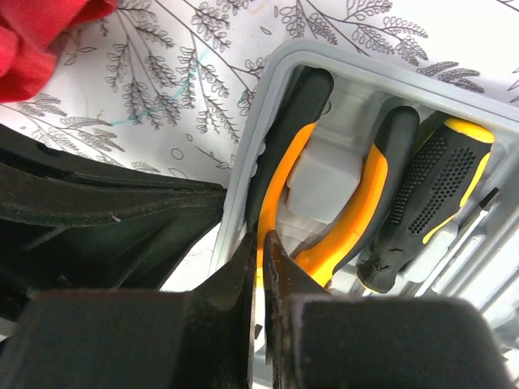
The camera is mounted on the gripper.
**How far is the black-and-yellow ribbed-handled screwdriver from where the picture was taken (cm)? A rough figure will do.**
12 centimetres

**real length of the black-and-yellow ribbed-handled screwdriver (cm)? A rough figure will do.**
9 centimetres

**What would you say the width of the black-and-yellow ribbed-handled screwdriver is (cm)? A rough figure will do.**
2 centimetres

